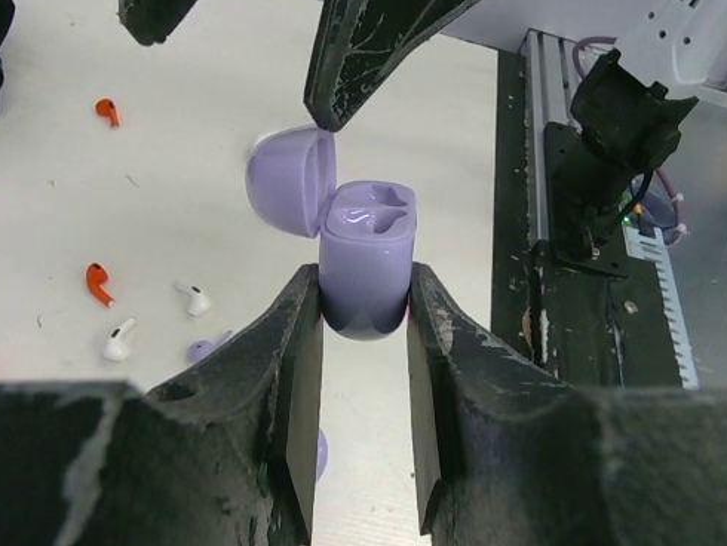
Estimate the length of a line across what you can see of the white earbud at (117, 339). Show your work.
Physical span ≈ 2.3 cm
Edges: (114, 360), (121, 324)
Span in pixels = √((121 − 114)² + (360 − 324)²) = 37 px
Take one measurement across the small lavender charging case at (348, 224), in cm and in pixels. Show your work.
Physical span ≈ 4.6 cm
Edges: (289, 131), (404, 310)
Span in pixels = √((404 − 289)² + (310 − 131)²) = 213 px
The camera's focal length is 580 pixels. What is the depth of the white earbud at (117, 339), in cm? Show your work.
Depth = focal length × physical span ÷ span in pixels = 580 × 2.3 ÷ 37 = 36.1 cm
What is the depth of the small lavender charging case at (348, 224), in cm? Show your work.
Depth = focal length × physical span ÷ span in pixels = 580 × 4.6 ÷ 213 = 12.5 cm
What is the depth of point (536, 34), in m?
0.785
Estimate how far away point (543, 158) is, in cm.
59.2
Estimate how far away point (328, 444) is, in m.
0.361
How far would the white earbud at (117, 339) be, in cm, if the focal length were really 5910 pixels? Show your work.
Depth = focal length × physical span ÷ span in pixels = 5910 × 2.3 ÷ 37 = 367.4 cm
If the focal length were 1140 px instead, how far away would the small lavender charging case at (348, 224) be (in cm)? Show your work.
Depth = focal length × physical span ÷ span in pixels = 1140 × 4.6 ÷ 213 = 24.6 cm
